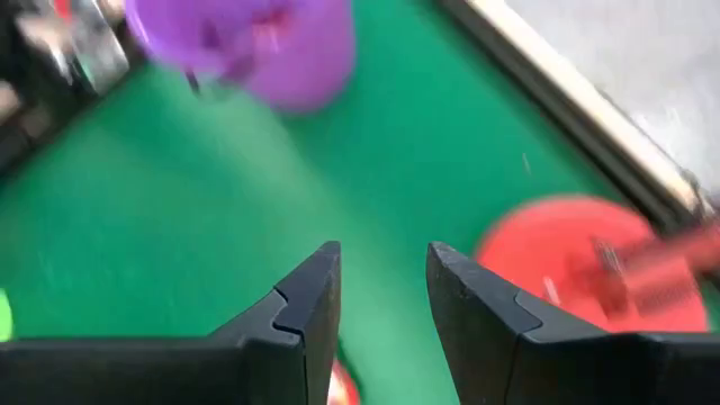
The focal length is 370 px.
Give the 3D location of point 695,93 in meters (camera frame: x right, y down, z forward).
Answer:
(0.955, -0.305, 1.025)

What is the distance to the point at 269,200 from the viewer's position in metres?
0.351

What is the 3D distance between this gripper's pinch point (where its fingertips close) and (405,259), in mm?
205

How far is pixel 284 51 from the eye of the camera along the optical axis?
21.9 centimetres

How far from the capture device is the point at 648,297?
0.186m

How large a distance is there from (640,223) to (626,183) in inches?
1.40

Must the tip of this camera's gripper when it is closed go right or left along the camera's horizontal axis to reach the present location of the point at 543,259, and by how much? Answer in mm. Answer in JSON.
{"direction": "right", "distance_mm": 122}

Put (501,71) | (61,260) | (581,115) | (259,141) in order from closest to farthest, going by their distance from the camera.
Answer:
(581,115) → (501,71) → (259,141) → (61,260)

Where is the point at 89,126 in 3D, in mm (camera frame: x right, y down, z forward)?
(-314, -88, 424)

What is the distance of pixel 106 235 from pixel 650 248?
0.464 metres

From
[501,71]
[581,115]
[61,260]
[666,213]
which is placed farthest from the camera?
[61,260]

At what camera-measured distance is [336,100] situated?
35.3cm

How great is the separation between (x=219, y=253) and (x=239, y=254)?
0.021 metres

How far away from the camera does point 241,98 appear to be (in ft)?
1.247

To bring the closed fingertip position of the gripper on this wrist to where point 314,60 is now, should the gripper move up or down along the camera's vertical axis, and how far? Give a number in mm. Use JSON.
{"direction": "up", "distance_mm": 121}

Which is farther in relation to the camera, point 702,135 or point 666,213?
point 702,135

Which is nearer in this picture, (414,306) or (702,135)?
(414,306)

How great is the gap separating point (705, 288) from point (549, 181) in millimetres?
125

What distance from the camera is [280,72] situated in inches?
10.09

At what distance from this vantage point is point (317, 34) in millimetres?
242

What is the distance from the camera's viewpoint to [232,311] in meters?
0.337

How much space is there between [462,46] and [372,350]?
0.280 m

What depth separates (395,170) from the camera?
327mm

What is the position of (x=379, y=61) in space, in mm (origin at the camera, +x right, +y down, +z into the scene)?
(21, -135, 351)

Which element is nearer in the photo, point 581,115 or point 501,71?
point 581,115

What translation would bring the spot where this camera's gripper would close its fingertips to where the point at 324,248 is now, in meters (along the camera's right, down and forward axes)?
(-0.020, -0.006, -0.009)

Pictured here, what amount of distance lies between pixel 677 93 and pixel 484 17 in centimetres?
108.3
